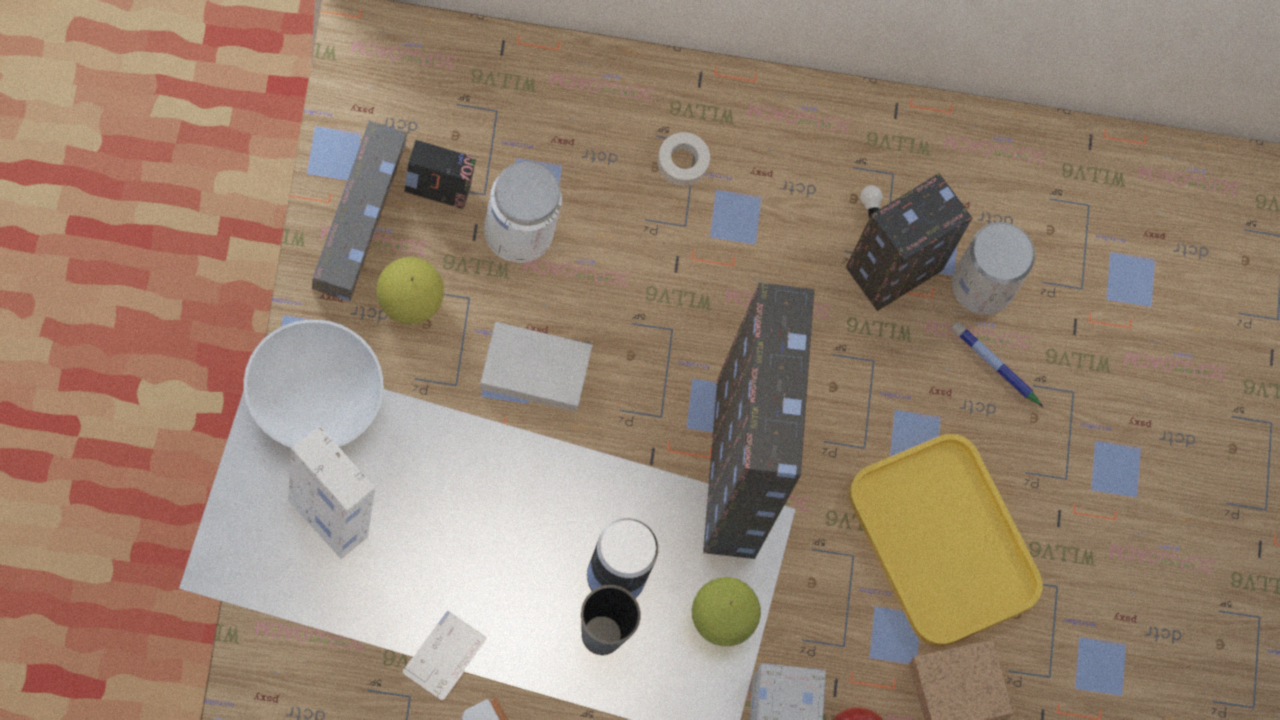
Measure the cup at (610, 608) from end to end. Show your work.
Real size ≈ 7.5 cm
Edges: (610, 585), (610, 653)
Apparent size = 653 - 585 = 68 px
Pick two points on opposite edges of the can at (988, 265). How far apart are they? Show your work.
Real size ≈ 7.1 cm
Edges: (965, 252), (1020, 284)
Apparent size = sqrt((1020 - 965)^2 + (284 - 252)^2) = 64 px
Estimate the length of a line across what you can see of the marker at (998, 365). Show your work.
Real size ≈ 13.7 cm
Edges: (954, 324), (1042, 406)
Apparent size = sqrt((1042 - 954)^2 + (406 - 324)^2) = 120 px
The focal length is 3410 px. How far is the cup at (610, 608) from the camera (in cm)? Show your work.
Depth = focal length * real size / apparent size = 3410 * 7.5 / 68 = 376.1 cm
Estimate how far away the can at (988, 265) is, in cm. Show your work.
Depth = focal length * real size / apparent size = 3410 * 7.1 / 64 = 378.3 cm
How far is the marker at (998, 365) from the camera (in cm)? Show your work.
Depth = focal length * real size / apparent size = 3410 * 13.7 / 120 = 389.3 cm
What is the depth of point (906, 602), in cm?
375.4
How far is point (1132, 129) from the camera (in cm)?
399.0
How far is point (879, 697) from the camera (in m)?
3.731
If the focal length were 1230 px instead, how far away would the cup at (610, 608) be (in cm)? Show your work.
Depth = focal length * real size / apparent size = 1230 * 7.5 / 68 = 135.7 cm
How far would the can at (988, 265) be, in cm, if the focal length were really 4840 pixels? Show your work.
Depth = focal length * real size / apparent size = 4840 * 7.1 / 64 = 536.9 cm
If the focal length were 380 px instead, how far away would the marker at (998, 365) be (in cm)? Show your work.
Depth = focal length * real size / apparent size = 380 * 13.7 / 120 = 43.4 cm
